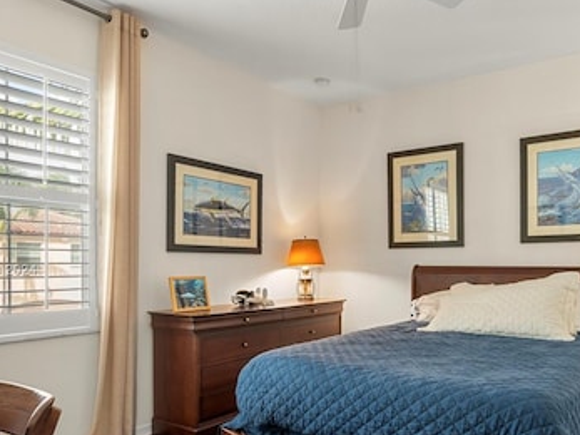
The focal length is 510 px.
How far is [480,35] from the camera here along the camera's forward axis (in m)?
3.60

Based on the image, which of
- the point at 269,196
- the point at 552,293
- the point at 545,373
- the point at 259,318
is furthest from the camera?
the point at 269,196

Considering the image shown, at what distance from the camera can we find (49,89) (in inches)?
130

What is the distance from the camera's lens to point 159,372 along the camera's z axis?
11.8 feet

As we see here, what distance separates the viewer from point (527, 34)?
353 cm

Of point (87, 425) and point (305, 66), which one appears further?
point (305, 66)

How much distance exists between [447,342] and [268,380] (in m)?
1.12

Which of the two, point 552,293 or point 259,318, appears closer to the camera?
point 552,293

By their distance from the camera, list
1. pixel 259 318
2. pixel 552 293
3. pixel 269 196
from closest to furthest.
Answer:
pixel 552 293 < pixel 259 318 < pixel 269 196

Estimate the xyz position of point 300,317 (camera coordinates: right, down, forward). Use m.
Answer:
(0.09, 0.83, 4.18)

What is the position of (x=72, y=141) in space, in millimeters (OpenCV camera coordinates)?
(-1290, -440, 3379)

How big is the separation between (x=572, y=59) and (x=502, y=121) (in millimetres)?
663

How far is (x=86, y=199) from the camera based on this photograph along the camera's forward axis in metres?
3.41

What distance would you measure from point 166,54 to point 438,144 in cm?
229

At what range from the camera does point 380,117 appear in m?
4.89

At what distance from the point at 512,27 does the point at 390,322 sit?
2612 mm

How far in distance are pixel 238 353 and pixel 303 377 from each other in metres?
1.46

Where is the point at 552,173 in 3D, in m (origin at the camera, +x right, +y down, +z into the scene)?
(2.03, -0.34, 3.79)

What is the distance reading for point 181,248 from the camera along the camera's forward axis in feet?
12.9

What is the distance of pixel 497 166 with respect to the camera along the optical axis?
4105 millimetres

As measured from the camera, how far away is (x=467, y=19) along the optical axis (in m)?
3.38

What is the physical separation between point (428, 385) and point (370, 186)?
315cm

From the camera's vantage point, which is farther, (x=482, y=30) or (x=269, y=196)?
(x=269, y=196)
